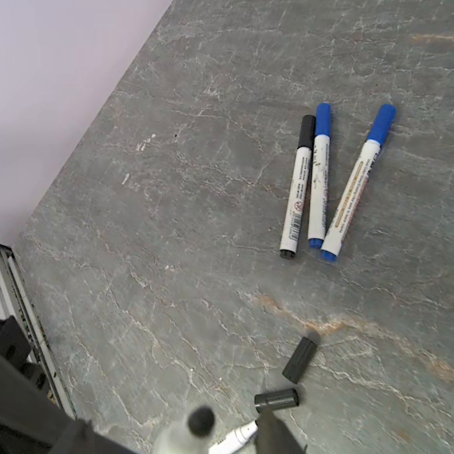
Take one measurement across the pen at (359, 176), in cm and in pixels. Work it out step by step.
Actual span ≈ 14.0 cm
Edges: (325, 259), (390, 104)
Span in pixels = √((390 - 325)² + (259 - 104)²) = 168 px
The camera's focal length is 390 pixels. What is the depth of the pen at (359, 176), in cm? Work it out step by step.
Depth = focal length × actual span / span in pixels = 390 × 14.0 / 168 = 32.5 cm
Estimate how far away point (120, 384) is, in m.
0.44
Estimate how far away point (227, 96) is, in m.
0.49
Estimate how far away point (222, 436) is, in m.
0.34
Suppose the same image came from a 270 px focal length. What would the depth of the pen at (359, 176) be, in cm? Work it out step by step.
Depth = focal length × actual span / span in pixels = 270 × 14.0 / 168 = 22.5 cm
